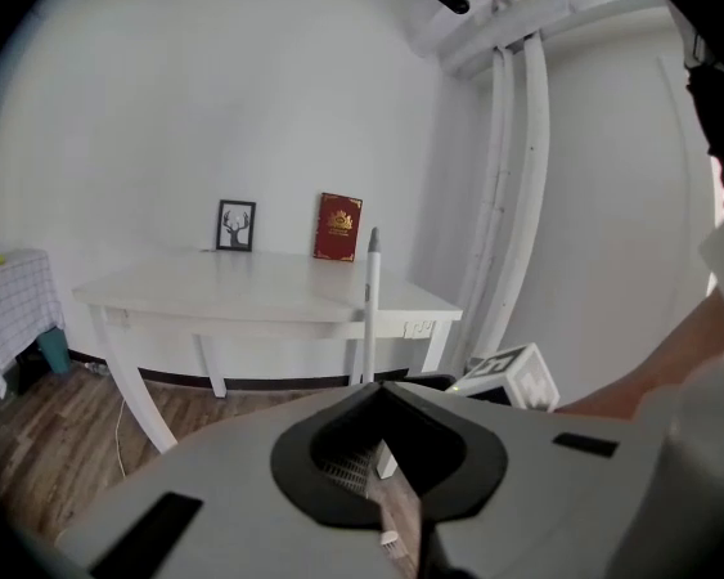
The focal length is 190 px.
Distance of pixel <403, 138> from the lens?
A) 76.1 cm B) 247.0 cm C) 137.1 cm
A
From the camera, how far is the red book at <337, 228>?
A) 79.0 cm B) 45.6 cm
A
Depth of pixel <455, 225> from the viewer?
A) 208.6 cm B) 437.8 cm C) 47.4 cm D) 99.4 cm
D
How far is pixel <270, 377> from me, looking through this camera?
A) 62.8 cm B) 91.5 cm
B
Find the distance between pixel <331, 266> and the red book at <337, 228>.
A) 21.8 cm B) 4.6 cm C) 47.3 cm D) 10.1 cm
A
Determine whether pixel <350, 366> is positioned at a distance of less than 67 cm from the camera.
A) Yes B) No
B
